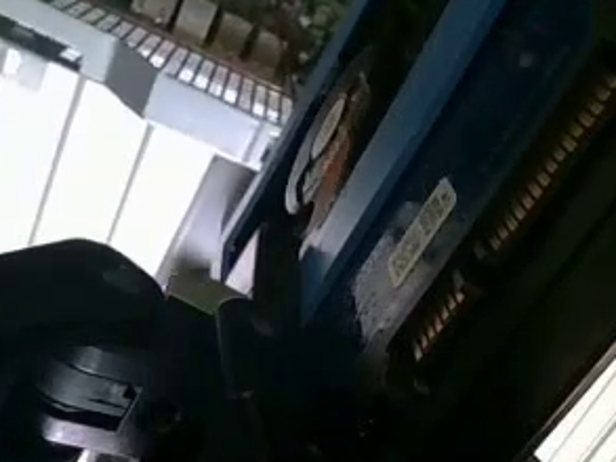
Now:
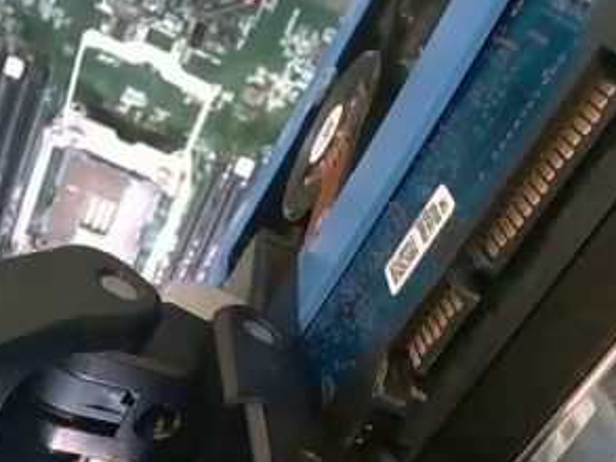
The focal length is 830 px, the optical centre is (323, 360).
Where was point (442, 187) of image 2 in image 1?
moved
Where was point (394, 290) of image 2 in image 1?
moved
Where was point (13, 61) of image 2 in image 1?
out of view
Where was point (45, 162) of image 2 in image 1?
out of view
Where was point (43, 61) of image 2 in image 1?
out of view
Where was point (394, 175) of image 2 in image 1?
moved
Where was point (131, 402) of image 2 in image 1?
moved
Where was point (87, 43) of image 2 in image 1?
out of view
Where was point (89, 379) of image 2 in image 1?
moved
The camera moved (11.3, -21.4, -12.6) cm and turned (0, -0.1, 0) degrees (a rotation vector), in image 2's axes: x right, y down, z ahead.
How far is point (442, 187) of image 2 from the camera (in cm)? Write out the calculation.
Match in image 1: it moved, so can't triangulate
Estimated depth ≈ 10.8 cm
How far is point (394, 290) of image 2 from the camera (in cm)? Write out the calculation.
Match in image 1: it moved, so can't triangulate
Estimated depth ≈ 10.9 cm
